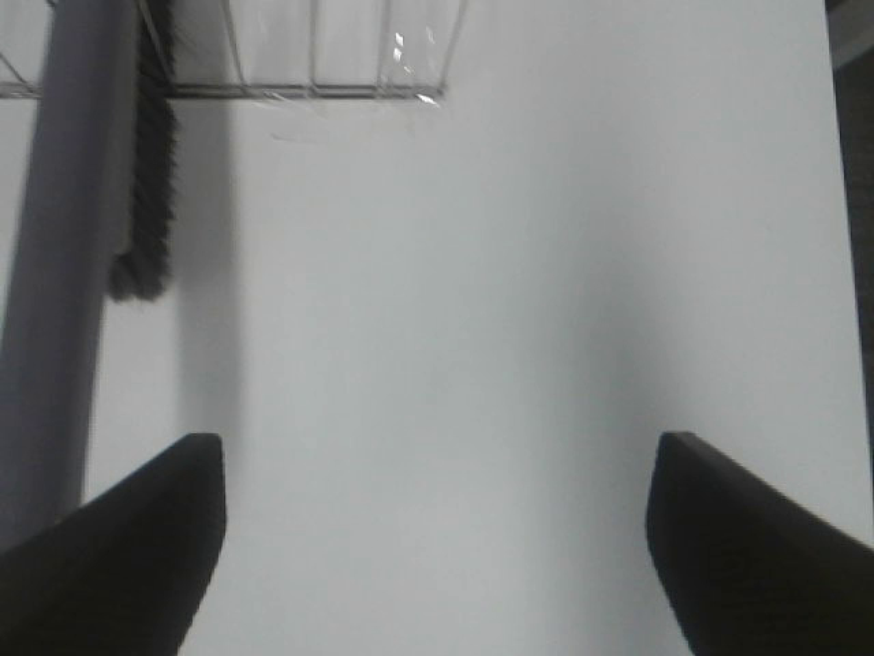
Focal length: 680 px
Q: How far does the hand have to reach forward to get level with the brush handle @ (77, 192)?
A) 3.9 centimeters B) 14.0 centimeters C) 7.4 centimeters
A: B
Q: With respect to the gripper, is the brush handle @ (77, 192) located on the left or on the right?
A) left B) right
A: A
